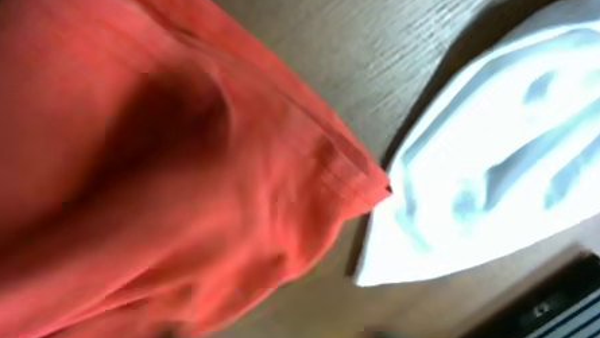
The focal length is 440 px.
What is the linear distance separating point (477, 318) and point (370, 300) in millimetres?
91

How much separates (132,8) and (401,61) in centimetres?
11.0

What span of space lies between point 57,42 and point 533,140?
8.02 inches

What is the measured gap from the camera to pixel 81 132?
5.02 inches

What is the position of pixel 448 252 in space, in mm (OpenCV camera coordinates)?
(79, 45, 237)

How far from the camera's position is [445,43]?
0.186 meters

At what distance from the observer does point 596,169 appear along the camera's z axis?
0.768ft

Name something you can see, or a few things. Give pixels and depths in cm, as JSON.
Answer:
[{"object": "white garment", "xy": [534, 146], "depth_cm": 21.6}]

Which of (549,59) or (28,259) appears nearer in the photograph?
(28,259)

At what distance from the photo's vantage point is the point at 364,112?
19.1 centimetres

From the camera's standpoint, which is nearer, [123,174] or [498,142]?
[123,174]

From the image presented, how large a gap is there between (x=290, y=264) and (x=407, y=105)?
0.088 m

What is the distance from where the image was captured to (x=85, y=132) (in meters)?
0.128

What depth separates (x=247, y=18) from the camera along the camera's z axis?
0.514 feet

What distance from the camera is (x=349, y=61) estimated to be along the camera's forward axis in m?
0.177

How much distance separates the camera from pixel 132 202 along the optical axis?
13.8 centimetres

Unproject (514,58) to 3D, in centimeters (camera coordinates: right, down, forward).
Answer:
(8.8, -4.5, 18.6)
